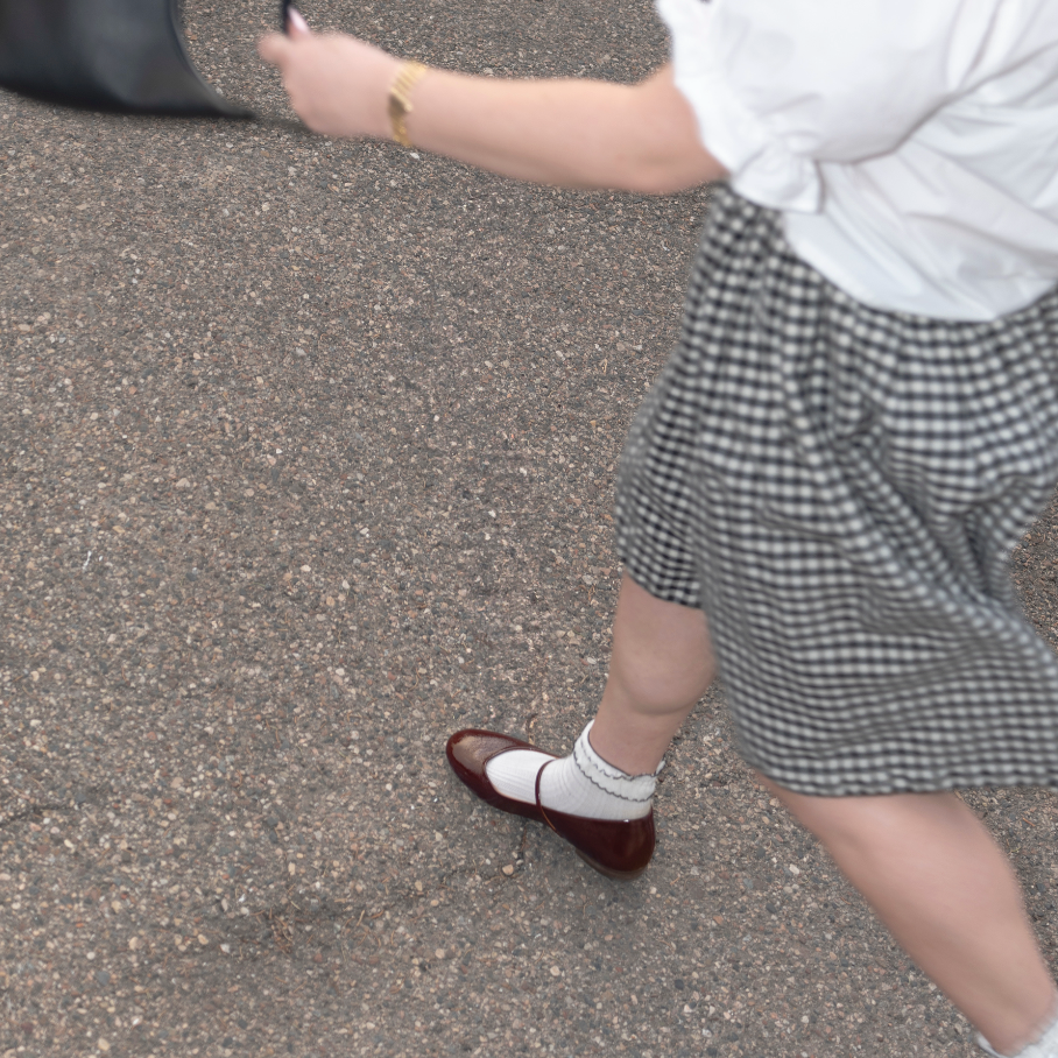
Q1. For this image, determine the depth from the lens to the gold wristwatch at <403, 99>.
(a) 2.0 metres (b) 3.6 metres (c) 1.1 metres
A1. (c)

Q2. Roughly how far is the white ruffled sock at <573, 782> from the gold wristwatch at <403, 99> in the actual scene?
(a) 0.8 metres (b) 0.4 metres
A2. (a)

